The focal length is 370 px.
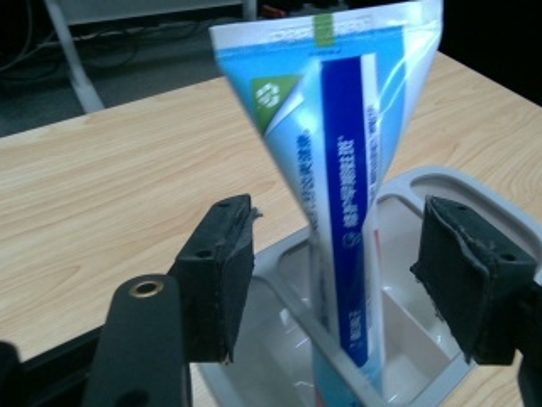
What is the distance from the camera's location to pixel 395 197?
0.558 ft

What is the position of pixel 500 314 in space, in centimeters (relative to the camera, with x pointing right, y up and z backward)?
(4.5, -2.2, -6.8)

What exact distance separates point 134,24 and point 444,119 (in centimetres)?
182.2

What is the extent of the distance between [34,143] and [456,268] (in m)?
0.379

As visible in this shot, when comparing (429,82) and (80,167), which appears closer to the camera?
(80,167)

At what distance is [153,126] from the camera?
0.374 m

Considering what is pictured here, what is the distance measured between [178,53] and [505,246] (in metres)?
1.882

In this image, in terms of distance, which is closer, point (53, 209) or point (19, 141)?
point (53, 209)

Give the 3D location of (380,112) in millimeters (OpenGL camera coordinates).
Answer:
(30, 25, -100)

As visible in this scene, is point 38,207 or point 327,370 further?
point 38,207

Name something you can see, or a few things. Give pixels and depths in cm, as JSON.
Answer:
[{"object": "toothpaste tube", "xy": [341, 170], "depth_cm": 10.3}]

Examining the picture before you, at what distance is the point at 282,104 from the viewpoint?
3.86 inches

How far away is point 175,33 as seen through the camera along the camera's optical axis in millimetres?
1883

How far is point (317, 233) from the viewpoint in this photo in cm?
11.0

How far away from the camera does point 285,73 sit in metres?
0.096

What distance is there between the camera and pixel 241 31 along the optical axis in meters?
0.094

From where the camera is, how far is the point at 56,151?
1.130 ft

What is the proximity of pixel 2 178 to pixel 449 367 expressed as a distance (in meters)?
0.354
